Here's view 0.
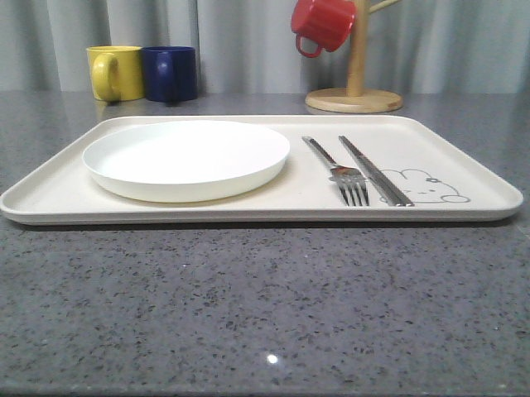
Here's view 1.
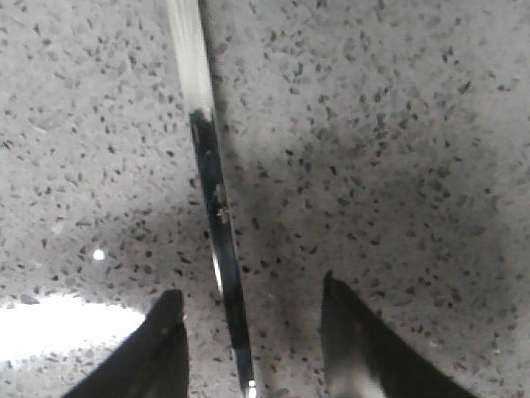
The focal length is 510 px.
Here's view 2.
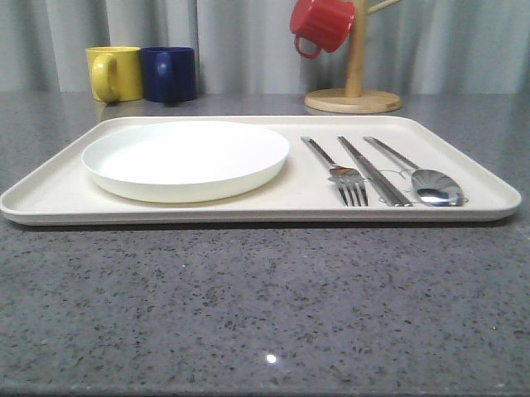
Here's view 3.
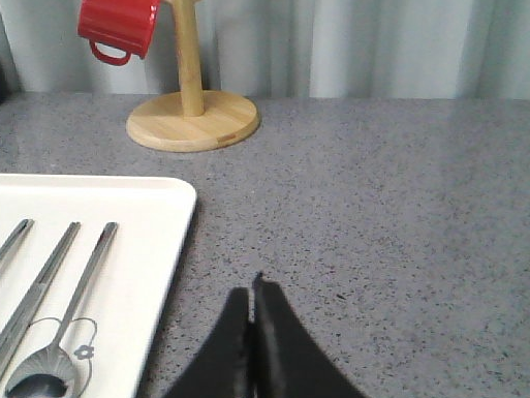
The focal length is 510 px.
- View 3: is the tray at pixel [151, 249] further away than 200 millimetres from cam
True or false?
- True.
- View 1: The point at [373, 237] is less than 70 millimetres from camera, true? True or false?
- False.
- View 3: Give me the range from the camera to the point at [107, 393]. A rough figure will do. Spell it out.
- Two hundred eighty-one millimetres.
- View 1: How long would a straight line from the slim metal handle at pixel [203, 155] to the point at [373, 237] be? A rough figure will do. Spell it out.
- Fifty-three millimetres.
